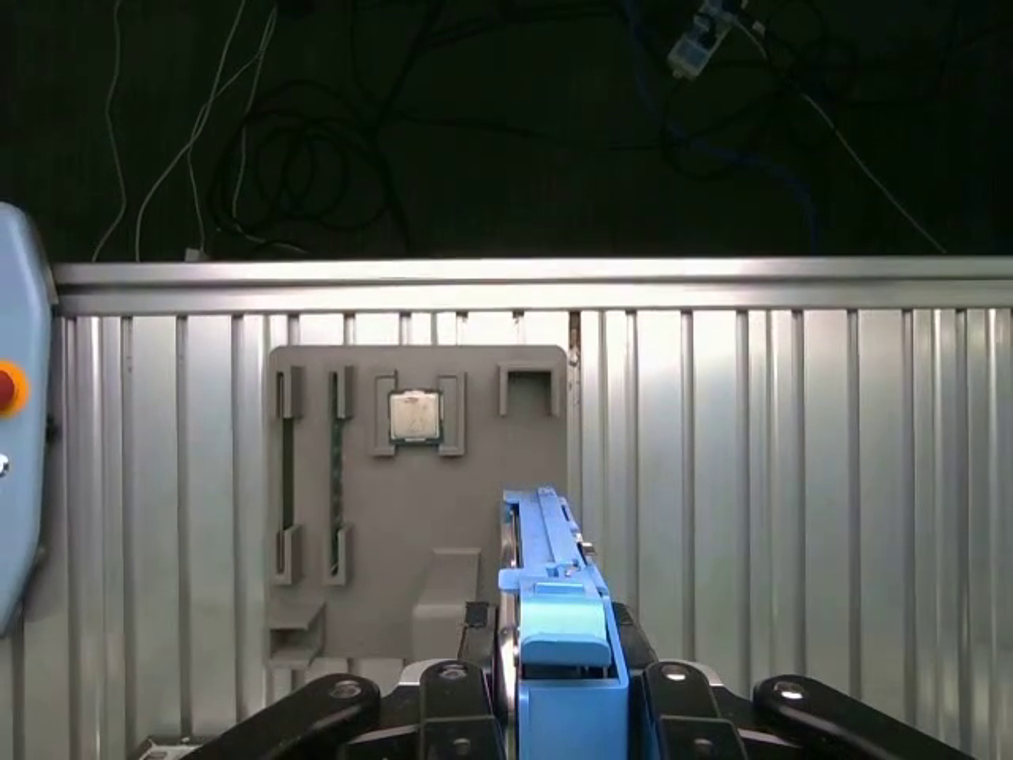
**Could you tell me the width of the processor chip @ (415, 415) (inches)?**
1.3 in.

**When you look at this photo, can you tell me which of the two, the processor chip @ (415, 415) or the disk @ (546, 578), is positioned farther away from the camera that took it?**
The processor chip.

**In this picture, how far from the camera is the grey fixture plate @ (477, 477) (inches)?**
17.1 in.

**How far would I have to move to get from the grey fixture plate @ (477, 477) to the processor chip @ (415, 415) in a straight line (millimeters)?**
61 mm.

